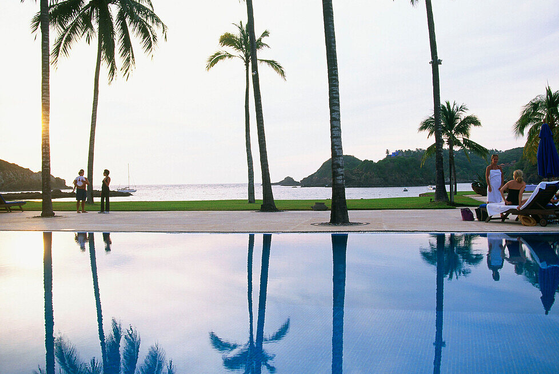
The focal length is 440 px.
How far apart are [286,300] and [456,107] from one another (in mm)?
40351

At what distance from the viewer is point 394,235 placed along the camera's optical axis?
933cm

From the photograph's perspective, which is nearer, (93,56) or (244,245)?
(244,245)

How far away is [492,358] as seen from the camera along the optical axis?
291cm

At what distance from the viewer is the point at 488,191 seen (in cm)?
1236

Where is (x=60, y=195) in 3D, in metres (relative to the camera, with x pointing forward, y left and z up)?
(48.59, 24.02, -0.96)

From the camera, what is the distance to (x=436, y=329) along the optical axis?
11.6 ft

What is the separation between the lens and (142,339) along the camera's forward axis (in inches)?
137

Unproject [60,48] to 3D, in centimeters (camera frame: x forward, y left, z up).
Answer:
(2231, 1106, 699)

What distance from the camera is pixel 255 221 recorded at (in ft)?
43.4

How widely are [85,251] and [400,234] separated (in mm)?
6336

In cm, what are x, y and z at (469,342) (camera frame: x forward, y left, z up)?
(321, -141, -115)

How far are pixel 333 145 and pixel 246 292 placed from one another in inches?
310

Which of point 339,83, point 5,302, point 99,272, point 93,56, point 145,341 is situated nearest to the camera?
point 145,341

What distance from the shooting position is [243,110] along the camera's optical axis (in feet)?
100

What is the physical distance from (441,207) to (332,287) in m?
14.0

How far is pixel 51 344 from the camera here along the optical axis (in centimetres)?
340

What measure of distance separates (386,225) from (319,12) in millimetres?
8270

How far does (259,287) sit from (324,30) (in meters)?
9.36

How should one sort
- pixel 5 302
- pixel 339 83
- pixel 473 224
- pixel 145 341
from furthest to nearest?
1. pixel 339 83
2. pixel 473 224
3. pixel 5 302
4. pixel 145 341

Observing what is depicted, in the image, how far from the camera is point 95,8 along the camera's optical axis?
22386 mm

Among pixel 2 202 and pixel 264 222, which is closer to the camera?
pixel 264 222

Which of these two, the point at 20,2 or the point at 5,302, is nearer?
the point at 5,302
